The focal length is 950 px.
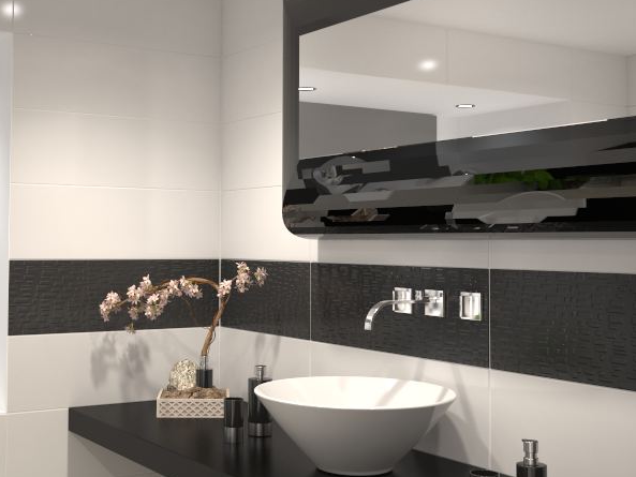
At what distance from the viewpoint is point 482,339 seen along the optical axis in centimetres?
273

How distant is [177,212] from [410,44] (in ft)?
5.02

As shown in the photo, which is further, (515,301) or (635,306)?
(515,301)

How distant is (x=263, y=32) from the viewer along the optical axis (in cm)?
367

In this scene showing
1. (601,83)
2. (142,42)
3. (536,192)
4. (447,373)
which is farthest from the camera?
(142,42)

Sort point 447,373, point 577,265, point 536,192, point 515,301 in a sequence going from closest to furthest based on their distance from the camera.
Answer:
point 536,192, point 577,265, point 515,301, point 447,373

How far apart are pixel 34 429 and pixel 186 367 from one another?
60cm

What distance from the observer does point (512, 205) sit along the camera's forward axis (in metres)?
2.36

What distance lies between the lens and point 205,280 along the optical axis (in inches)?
138

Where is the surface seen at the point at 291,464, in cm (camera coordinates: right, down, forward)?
(-8, 64, 272)

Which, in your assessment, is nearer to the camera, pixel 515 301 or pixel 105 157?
pixel 515 301

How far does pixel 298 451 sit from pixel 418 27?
4.23 feet

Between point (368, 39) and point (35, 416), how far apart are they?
1.86 metres

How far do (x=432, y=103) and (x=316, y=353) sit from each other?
119 cm

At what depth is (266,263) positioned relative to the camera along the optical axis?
3643mm

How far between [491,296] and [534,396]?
295 mm

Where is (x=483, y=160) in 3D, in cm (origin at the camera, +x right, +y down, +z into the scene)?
(40, -19, 238)

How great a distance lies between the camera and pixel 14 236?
3415 mm

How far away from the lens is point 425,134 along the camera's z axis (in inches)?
99.9

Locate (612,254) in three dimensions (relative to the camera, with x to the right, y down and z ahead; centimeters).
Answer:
(71, 4, 239)

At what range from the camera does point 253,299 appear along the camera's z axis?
372 centimetres

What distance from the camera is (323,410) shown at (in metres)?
2.44

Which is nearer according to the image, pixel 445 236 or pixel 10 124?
pixel 445 236
